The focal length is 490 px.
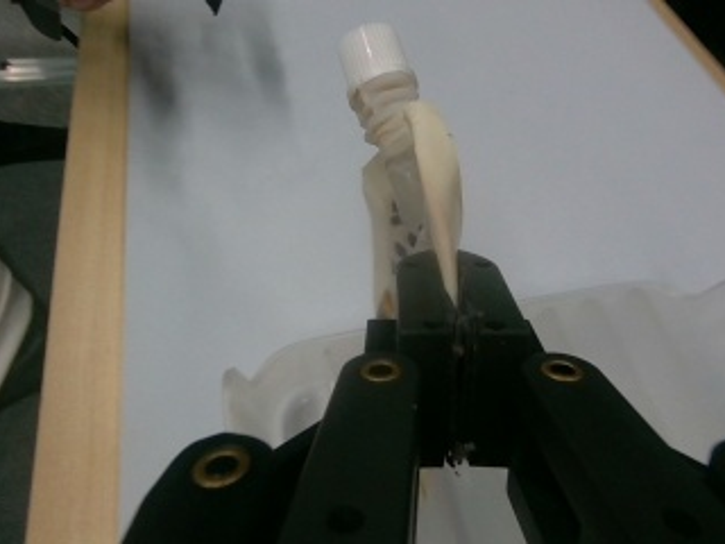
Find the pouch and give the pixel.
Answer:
(413,180)

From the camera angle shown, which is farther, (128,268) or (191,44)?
(191,44)

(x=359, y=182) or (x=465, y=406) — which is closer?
(x=465, y=406)

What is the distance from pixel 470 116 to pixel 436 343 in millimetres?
336

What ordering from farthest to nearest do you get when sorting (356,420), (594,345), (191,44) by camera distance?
(191,44) > (594,345) > (356,420)

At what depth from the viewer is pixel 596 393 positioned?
6.7cm

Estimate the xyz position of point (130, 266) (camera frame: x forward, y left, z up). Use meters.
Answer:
(0.301, 0.138, 0.003)

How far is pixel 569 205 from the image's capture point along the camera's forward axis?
1.117 ft

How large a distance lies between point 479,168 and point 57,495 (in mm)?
316

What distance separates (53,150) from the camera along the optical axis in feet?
1.609

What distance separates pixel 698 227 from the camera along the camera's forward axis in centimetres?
33.6

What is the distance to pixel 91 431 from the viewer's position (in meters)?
0.263

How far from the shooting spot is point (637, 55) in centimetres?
43.4

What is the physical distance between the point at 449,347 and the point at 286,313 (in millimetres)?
215

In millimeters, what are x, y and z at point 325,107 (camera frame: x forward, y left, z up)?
(378, 28, 125)

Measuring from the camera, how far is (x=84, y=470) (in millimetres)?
254

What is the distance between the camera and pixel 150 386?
0.868ft

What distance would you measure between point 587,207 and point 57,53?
145.9 centimetres
